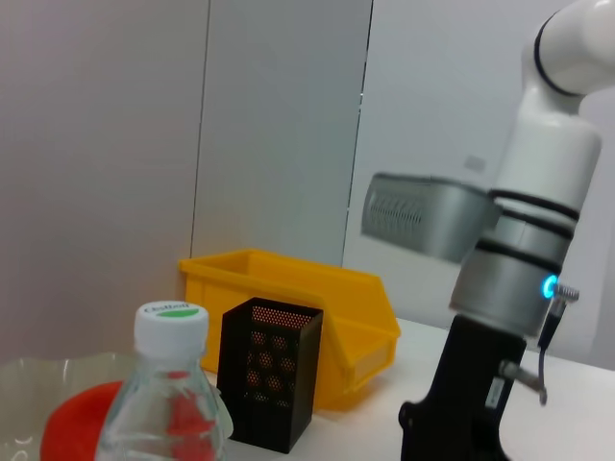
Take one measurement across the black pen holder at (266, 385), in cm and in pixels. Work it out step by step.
Actual size ~ 9.2 cm
Edge pixels: (218, 369), (315, 380)
Size in the image = sqrt((315 - 218)**2 + (380 - 369)**2) = 98 px
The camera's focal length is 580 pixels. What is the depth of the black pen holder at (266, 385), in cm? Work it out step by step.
Depth = focal length * actual size / size in the image = 580 * 9.2 / 98 = 54.4 cm
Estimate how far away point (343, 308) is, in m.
0.69
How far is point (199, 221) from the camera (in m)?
0.66
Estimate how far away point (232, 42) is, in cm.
65.3
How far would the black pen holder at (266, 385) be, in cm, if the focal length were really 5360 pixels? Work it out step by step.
Depth = focal length * actual size / size in the image = 5360 * 9.2 / 98 = 503.2 cm
